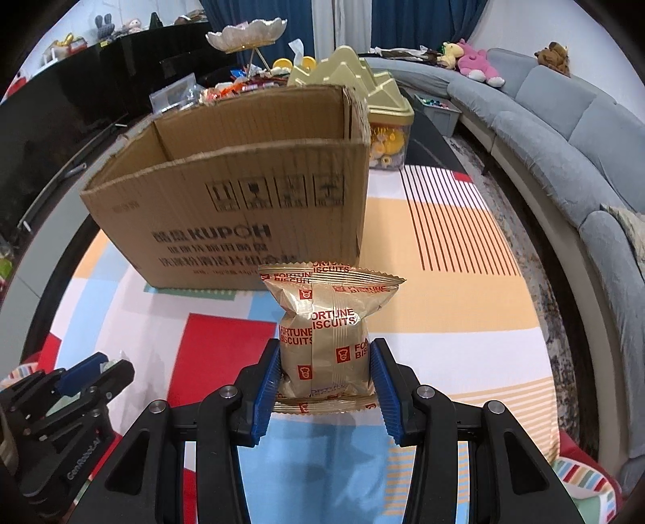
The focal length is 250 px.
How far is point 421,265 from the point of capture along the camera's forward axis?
25.3 cm

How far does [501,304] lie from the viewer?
22.1cm

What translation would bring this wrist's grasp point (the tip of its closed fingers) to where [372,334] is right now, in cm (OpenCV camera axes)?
(4.0, 1.3, 8.3)

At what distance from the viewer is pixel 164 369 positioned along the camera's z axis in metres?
0.19

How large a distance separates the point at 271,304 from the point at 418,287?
0.478ft

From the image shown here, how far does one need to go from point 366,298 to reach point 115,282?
0.35 m

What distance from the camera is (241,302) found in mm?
234

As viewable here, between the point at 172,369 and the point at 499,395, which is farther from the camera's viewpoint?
the point at 172,369

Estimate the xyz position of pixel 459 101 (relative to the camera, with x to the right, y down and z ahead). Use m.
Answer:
(0.848, -1.117, 1.113)

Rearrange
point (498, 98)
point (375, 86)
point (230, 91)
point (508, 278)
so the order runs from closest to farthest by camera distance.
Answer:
point (508, 278)
point (375, 86)
point (230, 91)
point (498, 98)

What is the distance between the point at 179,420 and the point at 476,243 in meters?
0.33

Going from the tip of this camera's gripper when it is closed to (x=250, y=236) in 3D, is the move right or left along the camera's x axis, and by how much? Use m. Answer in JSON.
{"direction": "left", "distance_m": 0.055}

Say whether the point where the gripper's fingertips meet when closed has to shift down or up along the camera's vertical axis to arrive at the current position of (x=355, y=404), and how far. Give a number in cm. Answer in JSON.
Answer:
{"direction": "down", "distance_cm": 2.5}

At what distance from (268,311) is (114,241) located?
0.558 feet

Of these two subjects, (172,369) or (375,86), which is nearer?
(172,369)

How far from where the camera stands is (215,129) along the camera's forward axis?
0.736 feet

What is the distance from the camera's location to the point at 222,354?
8.04 inches

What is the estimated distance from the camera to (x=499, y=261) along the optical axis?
254 millimetres

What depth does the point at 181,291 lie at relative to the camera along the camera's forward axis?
0.24 metres

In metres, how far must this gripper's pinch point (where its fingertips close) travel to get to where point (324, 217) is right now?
0.08

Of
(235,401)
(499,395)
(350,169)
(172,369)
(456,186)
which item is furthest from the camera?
(456,186)

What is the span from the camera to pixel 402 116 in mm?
275

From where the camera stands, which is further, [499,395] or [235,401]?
[499,395]

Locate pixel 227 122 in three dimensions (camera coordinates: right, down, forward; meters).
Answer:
(-0.108, -0.171, 0.220)

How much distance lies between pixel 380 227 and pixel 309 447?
242 millimetres

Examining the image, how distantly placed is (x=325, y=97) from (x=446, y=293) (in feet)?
0.77

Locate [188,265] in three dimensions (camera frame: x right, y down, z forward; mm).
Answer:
(-125, -11, 202)
